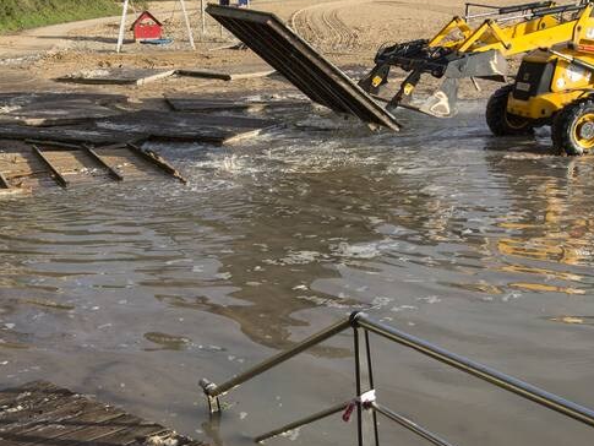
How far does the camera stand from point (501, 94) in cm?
1656

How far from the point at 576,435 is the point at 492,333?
66.7 inches

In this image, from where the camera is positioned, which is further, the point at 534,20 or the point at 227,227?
the point at 534,20

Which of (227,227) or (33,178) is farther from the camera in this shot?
(33,178)

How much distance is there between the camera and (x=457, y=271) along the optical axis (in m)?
9.50

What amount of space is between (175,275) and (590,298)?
412 centimetres

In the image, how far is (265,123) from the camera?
742 inches

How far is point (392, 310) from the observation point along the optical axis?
8357 mm

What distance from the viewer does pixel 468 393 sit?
22.1 feet

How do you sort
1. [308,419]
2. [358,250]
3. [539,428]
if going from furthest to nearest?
[358,250] > [539,428] > [308,419]

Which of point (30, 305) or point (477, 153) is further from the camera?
point (477, 153)

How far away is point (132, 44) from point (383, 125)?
14.6 metres

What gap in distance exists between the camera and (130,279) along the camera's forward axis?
31.2 ft

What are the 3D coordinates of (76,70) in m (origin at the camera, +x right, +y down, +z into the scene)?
(-5.93, -4.07, 25.12)

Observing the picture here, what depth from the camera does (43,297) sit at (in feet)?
29.4

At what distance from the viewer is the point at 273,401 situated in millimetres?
6729

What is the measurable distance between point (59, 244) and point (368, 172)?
18.1 ft

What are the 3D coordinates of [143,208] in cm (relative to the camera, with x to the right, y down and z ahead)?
(-208, -18, 1260)

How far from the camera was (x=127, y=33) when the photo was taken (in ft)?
107

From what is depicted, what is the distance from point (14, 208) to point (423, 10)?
1246 inches

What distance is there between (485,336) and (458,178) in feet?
21.7

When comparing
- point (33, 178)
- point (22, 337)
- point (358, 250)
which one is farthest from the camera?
point (33, 178)

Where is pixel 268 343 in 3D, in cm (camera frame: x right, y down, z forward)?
(-24, 101, 770)
